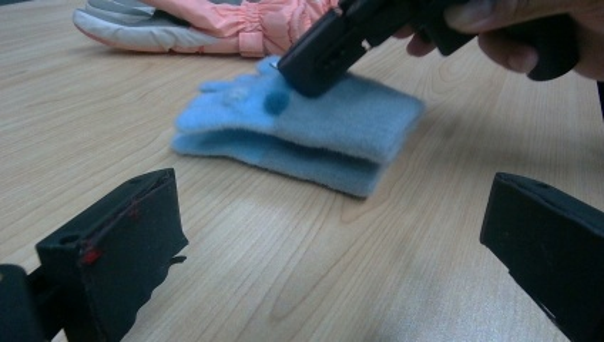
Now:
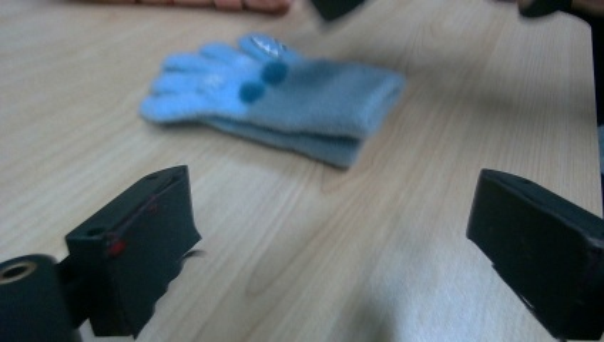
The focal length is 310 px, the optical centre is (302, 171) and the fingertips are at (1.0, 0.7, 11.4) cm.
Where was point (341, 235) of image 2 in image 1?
[362, 263]
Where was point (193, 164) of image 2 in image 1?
[219, 195]
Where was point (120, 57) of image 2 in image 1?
[156, 100]
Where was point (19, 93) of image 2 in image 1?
[67, 132]
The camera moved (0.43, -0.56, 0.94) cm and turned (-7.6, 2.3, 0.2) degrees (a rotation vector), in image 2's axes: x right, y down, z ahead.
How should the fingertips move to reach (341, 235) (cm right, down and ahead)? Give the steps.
In image 1: (362, 263)
Lens distortion: small
With the camera's turn undone = (362, 263) rotated by (7.6, -2.3, -0.2) degrees = (348, 219)
Parallax in y = 219 − 235 = -16 px
Pixels from centre = 219 − 171 = 48 px
Depth = (focal length × move down − pixels from centre × move ahead) ÷ parallax = (310 × (-0.56) − 48 × 0.94) ÷ (-16) = (-173.6 − 45.12) ÷ (-16) = -218.72 ÷ (-16) = 13.7 cm
Right of the camera = (x − centre x) × depth ÷ focal length = (341 − 302) × 13.7 ÷ 310 = 1.7 cm
Down from the camera = (y − centre y) × depth ÷ focal length = (235 − 171) × 13.7 ÷ 310 = 2.8 cm
Offset = (right, down, depth) − fingertips = (1.7, 2.8, 13.7) − (1.0, 0.7, 11.4) = (0.7, 2.1, 2.3) cm
Between the fingers? no
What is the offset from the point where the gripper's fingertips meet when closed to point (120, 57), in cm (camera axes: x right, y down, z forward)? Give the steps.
In image 1: (156, 100)
Lens distortion: small, but the parallax is too slight for a reliable depth
Estimated depth ≈ 20.8 cm
Right of the camera = (x − centre x) × depth ÷ focal length = (120 − 302) × 20.8 ÷ 310 = -12.2 cm
Down from the camera = (y − centre y) × depth ÷ focal length = (57 − 171) × 20.8 ÷ 310 = -7.6 cm
Offset = (right, down, depth) − fingertips = (-12.2, -7.6, 20.8) − (1.0, 0.7, 11.4) = (-13.2, -8.3, 9.4) cm
Between the fingers? no
